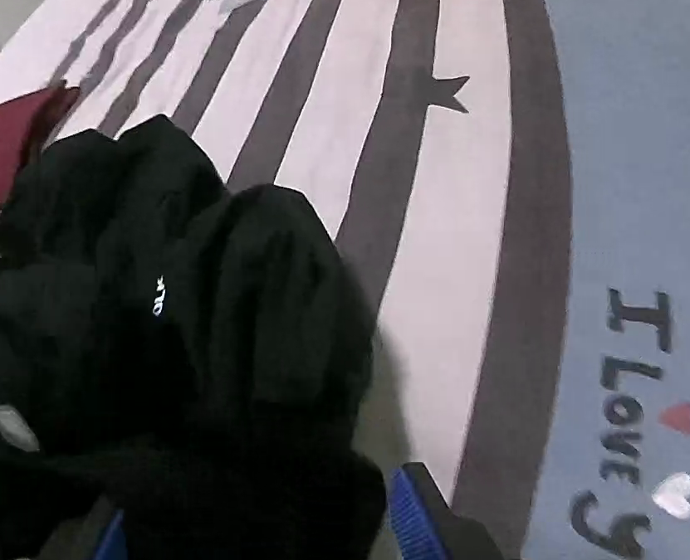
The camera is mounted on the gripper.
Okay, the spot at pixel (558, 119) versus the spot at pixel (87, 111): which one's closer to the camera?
The spot at pixel (558, 119).
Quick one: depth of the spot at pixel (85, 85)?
Approximately 55.7 centimetres.
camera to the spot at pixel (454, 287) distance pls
Approximately 28.9 centimetres.
